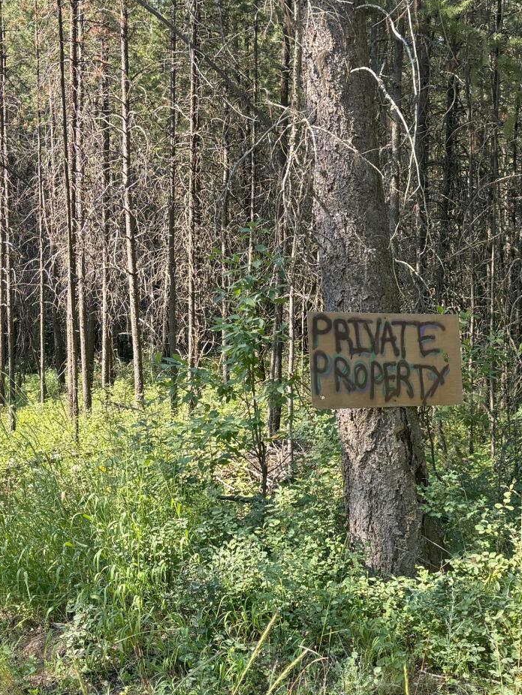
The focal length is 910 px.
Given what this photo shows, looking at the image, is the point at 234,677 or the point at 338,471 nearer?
the point at 234,677

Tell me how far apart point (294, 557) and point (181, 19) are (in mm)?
9701

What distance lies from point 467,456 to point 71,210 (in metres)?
5.98

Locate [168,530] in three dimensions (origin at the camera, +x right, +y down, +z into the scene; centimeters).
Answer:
(-49, 99, 501)

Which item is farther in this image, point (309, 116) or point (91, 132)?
point (91, 132)

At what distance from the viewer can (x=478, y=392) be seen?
882 cm

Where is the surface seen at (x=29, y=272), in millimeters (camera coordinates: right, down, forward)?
(-5811, -1917, 24095)

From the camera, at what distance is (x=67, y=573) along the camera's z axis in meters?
5.34

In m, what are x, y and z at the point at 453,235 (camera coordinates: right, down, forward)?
(1.83, -1.06, 8.52)

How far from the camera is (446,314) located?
4.40 m

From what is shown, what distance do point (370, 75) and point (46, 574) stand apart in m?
3.31

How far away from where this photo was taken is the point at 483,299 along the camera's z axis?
997 centimetres

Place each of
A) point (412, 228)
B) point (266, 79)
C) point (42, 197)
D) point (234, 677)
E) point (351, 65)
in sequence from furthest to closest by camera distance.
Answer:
point (42, 197) > point (266, 79) > point (412, 228) > point (351, 65) > point (234, 677)

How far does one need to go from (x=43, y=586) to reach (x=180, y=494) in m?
0.91

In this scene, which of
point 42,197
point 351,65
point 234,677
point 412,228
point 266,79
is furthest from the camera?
point 42,197

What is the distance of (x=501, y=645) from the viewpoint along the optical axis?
410 centimetres

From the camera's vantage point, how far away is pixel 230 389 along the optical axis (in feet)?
17.9

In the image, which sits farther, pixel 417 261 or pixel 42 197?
pixel 42 197

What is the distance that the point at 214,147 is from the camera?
41.0 ft

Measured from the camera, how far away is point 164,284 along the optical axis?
15131 millimetres

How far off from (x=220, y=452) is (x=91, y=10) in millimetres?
9641

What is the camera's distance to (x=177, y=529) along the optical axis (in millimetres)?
5023

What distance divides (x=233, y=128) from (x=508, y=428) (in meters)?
7.05
